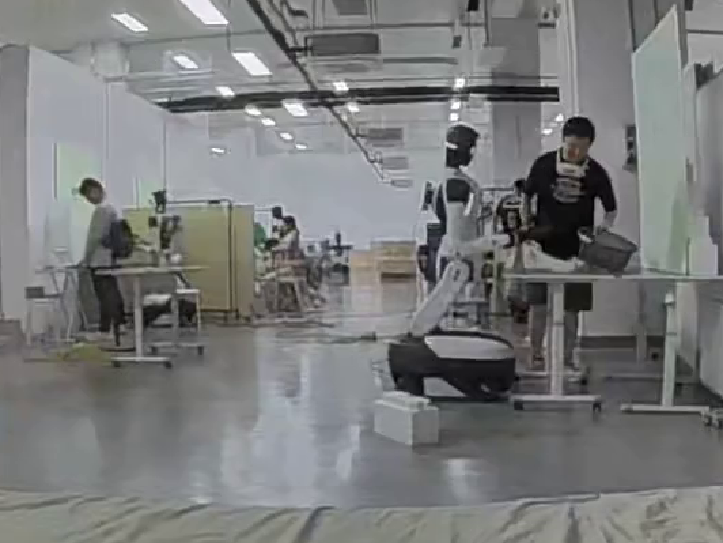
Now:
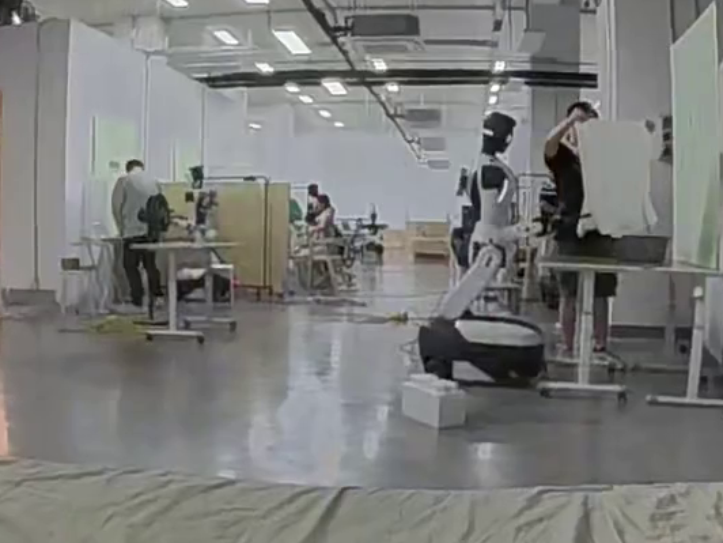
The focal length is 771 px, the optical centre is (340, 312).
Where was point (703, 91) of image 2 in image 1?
[666, 98]
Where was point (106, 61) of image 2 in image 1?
[66, 88]
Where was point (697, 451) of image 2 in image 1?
[677, 459]
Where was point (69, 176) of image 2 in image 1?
[32, 204]
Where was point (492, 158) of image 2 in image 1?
[457, 171]
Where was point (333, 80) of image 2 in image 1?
[294, 102]
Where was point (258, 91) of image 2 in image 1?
[220, 115]
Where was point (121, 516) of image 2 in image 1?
out of view
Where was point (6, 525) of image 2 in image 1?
out of view
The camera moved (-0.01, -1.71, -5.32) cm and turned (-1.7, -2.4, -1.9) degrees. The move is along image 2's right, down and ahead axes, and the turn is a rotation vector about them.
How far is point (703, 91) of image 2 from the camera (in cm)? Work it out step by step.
Same point in image 1: (666, 98)
Lens distortion: too large to triangulate
Depth ≈ 405.5 cm
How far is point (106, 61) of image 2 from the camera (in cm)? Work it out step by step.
Same point in image 1: (66, 88)
Lens distortion: too large to triangulate
Depth ≈ 757.2 cm
